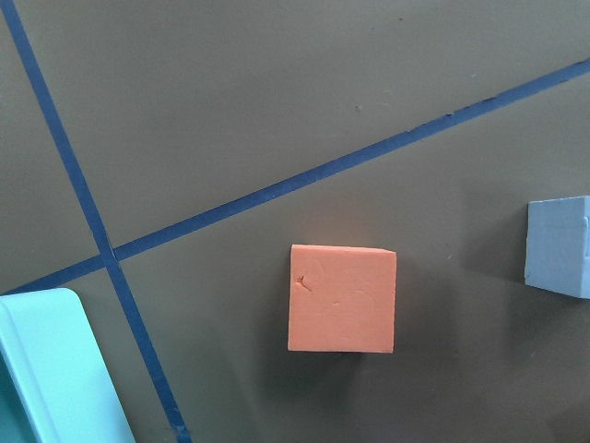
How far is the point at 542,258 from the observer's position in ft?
0.973

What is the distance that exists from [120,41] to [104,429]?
265 mm

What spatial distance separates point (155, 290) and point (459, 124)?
0.253m

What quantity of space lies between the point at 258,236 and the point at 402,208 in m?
0.107

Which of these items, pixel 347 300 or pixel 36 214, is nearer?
pixel 347 300

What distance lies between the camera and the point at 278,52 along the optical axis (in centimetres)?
31.2

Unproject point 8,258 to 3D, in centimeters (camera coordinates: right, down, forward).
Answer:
(-20.7, 2.5, 30.8)

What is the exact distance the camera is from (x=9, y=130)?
309 mm

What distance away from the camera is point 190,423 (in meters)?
0.310

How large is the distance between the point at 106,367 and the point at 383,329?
201 mm

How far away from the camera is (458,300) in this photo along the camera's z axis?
314 mm

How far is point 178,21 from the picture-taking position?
1.020 ft

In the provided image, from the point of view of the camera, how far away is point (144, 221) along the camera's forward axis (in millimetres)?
310

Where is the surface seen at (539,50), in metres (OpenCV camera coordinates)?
(0.181, -0.128, 0.316)

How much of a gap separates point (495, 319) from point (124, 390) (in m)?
0.275

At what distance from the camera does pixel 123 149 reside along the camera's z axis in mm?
310

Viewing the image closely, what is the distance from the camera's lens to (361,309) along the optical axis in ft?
0.832

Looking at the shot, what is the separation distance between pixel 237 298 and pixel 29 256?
0.153 metres

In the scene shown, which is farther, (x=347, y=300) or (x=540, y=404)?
(x=540, y=404)

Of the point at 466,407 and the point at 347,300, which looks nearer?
the point at 347,300

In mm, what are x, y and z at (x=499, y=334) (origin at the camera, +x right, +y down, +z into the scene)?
(149, 81, 314)
